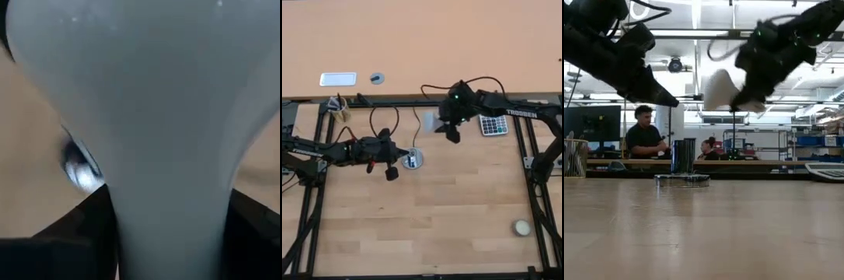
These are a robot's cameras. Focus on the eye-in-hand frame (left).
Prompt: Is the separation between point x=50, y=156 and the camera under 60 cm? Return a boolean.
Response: True

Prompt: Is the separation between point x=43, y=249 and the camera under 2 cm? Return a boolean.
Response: False

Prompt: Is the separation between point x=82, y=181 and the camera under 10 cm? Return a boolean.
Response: False

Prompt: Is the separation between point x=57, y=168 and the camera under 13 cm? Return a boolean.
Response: False

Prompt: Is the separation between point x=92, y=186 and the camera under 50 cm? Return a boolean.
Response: True

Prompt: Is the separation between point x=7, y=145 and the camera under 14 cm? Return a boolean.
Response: False

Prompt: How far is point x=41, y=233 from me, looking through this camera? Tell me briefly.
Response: It's 6.1 cm away.

